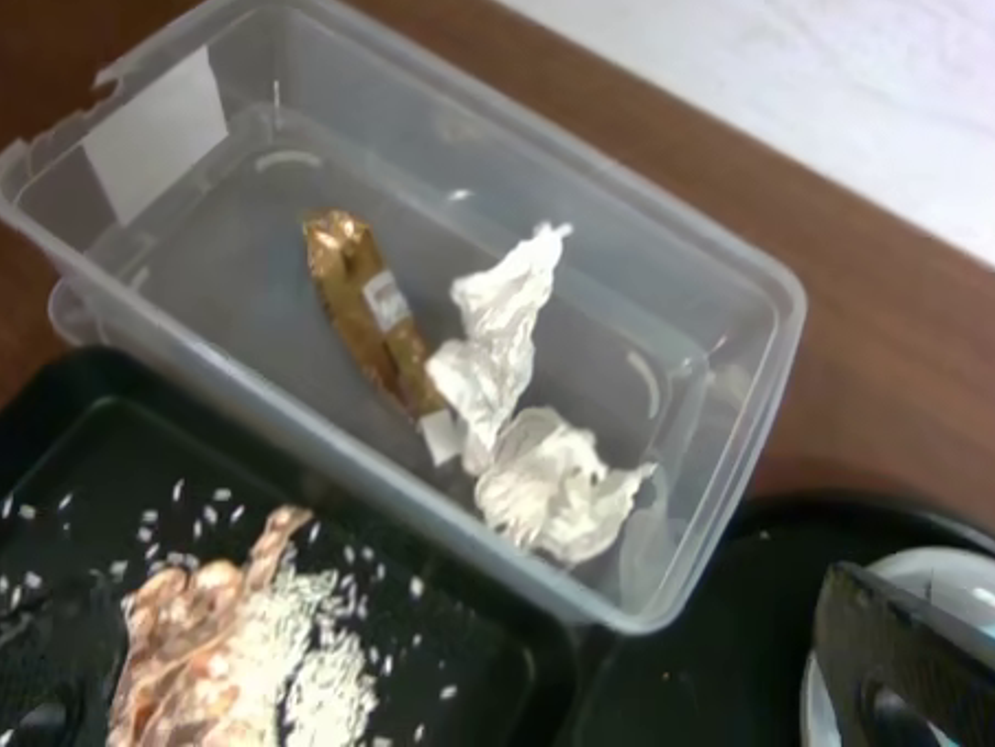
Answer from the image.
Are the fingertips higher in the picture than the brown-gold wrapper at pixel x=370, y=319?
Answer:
No
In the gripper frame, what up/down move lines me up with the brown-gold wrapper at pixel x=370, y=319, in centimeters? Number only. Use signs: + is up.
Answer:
-7.6
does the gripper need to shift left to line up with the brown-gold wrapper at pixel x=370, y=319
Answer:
Yes
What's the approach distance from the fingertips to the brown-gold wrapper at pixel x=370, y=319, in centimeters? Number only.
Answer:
27.1
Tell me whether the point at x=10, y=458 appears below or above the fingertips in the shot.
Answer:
Above
